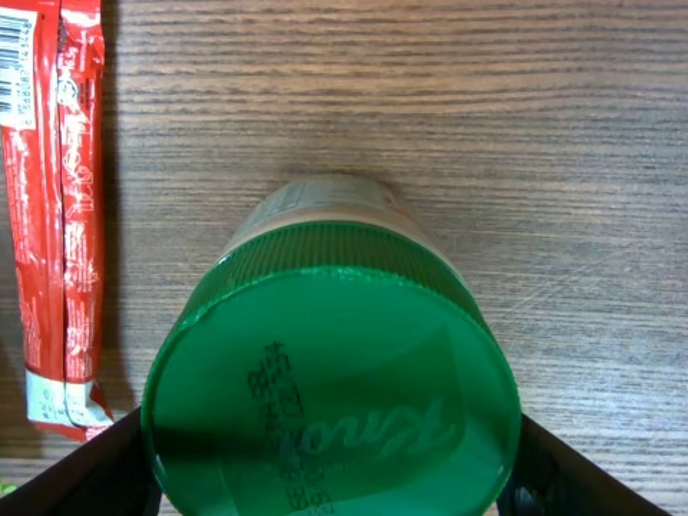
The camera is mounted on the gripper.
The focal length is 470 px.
I'd like the distance from the camera to the red sachet at pixel 59,215.
a: 14 cm
b: 55 cm
c: 28 cm
a
I'd like the distance from the camera to the tabletop at pixel 592,144.
a: 9 cm
b: 5 cm
c: 15 cm
c
I'd like the distance from the camera to the spot at 562,148.
a: 15 cm
b: 28 cm
c: 8 cm
a
I'd like the distance from the camera to the spot at 32,346.
a: 28 cm
b: 15 cm
c: 5 cm
d: 9 cm
b
I'd like the distance from the camera to the spot at 535,349.
a: 32 cm
b: 17 cm
b
I'd like the distance from the camera to the spot at 79,211.
a: 14 cm
b: 9 cm
a
In the actual world, the spot at 78,83 is how far from the red sachet at pixel 59,215?
a: 6 cm
b: 3 cm
c: 4 cm
d: 10 cm
c
